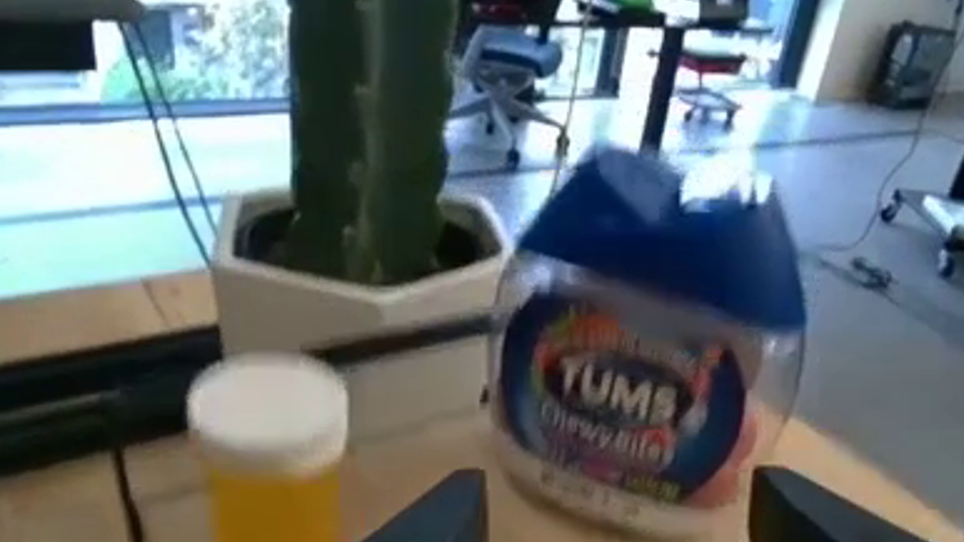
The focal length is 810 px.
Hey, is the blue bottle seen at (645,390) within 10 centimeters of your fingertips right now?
yes

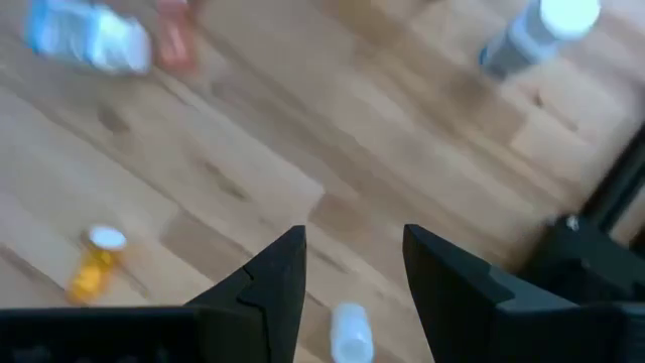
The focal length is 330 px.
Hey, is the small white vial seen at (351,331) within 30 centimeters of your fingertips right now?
yes

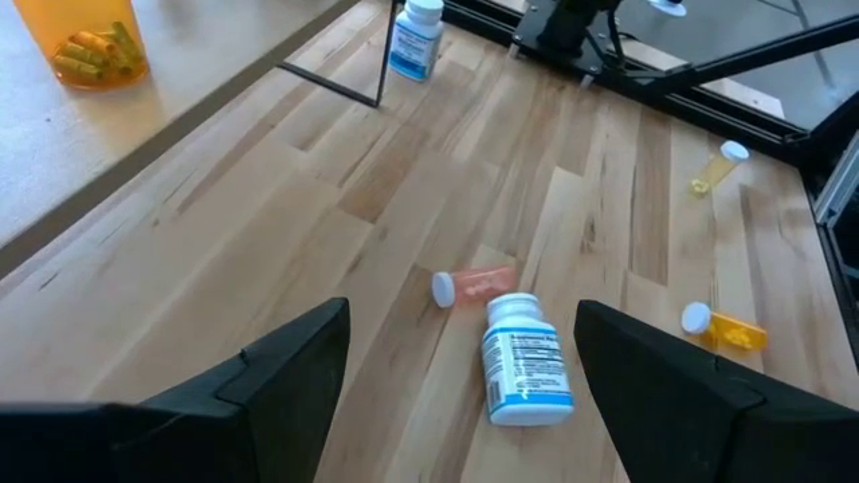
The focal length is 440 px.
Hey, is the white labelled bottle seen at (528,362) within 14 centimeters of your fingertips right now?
no

